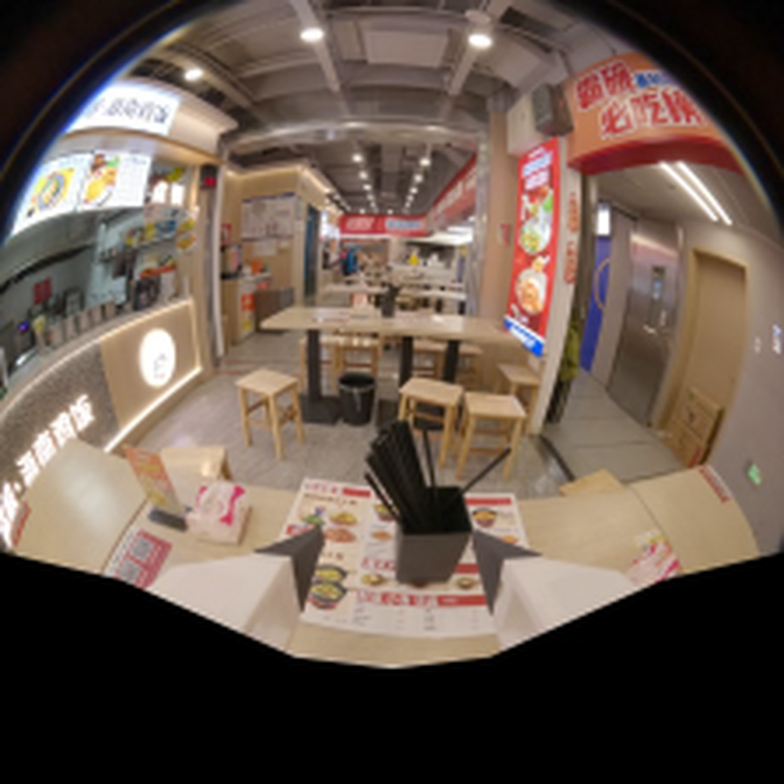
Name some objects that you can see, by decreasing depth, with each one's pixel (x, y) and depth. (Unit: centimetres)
1. wooden stool: [467, 355]; 255.2 cm
2. wooden stool: [512, 376]; 205.5 cm
3. black trash bin: [355, 390]; 202.7 cm
4. red illuminated menu board: [537, 222]; 186.1 cm
5. wooden table: [449, 330]; 185.1 cm
6. wooden stool: [271, 383]; 169.1 cm
7. wooden stool: [449, 397]; 166.0 cm
8. wooden stool: [477, 404]; 163.8 cm
9. tissue packet: [222, 512]; 41.0 cm

